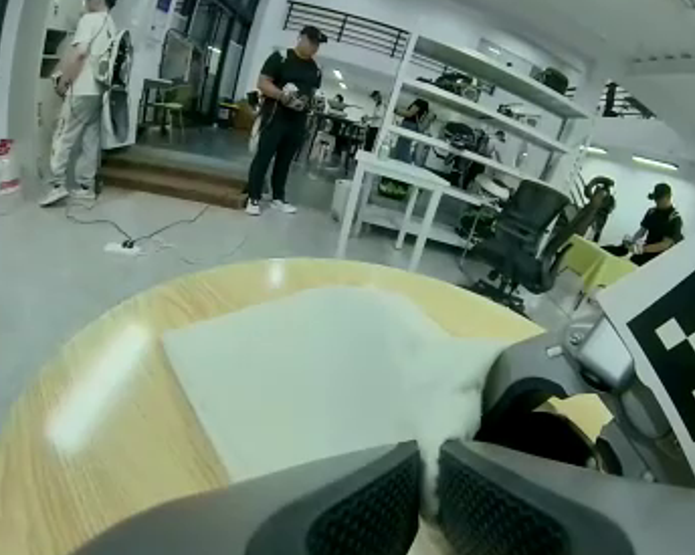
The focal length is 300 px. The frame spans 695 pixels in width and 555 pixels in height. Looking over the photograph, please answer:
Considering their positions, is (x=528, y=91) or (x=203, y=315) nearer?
(x=203, y=315)

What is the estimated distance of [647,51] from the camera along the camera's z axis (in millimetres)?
1919

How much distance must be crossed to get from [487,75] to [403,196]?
1.631m

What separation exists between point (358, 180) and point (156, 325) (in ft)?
5.766

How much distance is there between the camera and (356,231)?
2995 millimetres

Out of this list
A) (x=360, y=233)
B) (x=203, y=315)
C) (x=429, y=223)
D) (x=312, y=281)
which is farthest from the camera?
(x=360, y=233)

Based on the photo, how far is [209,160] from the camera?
3.246 m

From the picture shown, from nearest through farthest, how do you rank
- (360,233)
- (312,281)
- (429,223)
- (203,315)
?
1. (203,315)
2. (312,281)
3. (429,223)
4. (360,233)

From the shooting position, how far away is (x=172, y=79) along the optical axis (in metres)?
3.990

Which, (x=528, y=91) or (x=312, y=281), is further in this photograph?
(x=528, y=91)

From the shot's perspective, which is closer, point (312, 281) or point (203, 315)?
point (203, 315)

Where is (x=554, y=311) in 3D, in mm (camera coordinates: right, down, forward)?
(1958, 316, 2467)

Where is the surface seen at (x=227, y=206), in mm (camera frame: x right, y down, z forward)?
(-1123, -652, 2857)

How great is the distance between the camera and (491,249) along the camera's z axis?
1.892 m

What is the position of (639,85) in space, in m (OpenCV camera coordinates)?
(3.448, -2.575, 2.394)

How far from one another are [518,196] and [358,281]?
2.377 metres

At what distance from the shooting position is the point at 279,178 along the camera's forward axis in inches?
124.23

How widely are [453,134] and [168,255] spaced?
2670 millimetres

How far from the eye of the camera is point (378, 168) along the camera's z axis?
1.831 m

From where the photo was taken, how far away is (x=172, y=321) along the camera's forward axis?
273 mm

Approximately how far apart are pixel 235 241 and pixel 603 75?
14.202 feet

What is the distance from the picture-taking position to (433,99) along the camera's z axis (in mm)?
2710

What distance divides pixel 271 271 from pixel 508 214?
8.147ft
